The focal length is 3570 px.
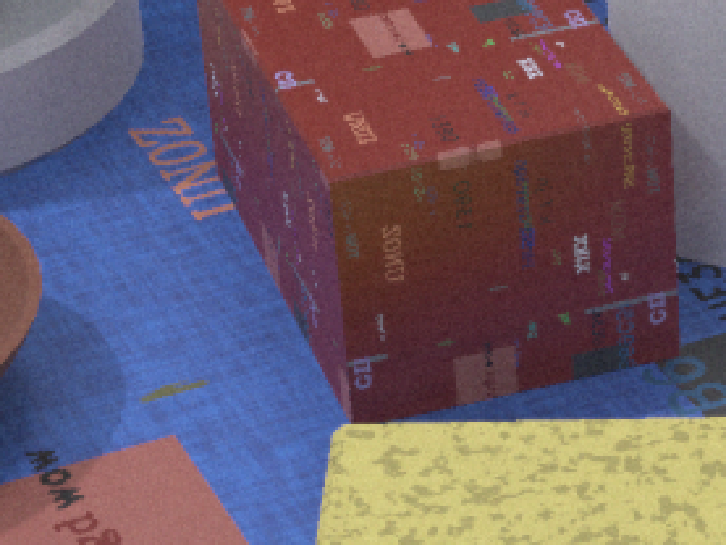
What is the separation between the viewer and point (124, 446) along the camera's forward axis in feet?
2.631

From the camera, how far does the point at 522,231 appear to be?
0.786 meters

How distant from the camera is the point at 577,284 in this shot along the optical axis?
0.797 meters

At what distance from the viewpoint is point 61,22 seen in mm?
909
